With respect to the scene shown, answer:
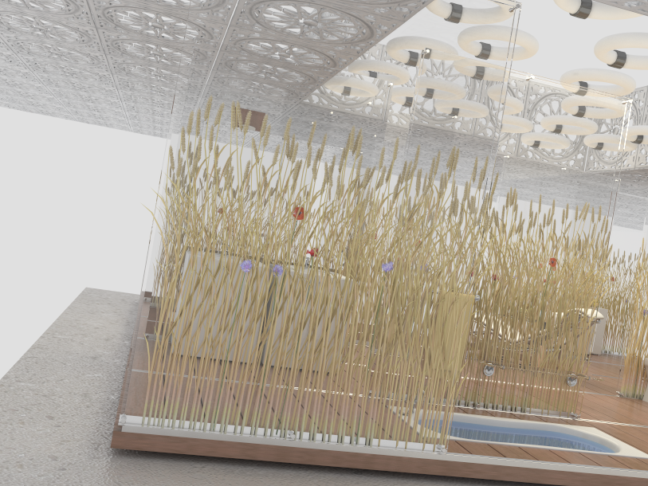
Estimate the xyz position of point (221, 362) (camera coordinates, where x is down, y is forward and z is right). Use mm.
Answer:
(622, 3687, -532)

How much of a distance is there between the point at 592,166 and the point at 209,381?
3.55m

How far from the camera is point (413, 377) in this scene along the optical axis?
3.93m

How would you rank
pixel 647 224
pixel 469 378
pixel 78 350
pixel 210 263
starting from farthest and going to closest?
pixel 647 224
pixel 78 350
pixel 469 378
pixel 210 263

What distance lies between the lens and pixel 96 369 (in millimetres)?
5408

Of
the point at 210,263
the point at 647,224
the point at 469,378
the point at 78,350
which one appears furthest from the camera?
the point at 647,224

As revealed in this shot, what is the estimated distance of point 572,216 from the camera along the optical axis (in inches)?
217

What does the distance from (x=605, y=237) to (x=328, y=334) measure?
289 centimetres

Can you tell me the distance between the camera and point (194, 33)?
358 centimetres

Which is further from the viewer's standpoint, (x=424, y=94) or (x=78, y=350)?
(x=78, y=350)

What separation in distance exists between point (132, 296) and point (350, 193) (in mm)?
6897

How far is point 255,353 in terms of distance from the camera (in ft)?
12.2

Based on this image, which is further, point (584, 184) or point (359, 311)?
point (584, 184)

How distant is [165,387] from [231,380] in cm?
33

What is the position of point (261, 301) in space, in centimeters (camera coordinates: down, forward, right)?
(31, 372, -33)

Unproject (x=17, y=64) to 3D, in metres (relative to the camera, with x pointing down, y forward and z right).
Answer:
(-2.52, 10.03, -4.32)

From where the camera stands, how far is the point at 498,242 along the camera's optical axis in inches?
212

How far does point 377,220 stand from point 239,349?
101 cm

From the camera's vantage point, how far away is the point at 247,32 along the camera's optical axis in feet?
11.9

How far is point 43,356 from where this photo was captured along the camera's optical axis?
554 centimetres

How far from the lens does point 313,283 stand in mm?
3779

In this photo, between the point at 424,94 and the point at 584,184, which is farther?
the point at 584,184

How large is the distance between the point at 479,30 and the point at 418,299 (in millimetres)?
1546
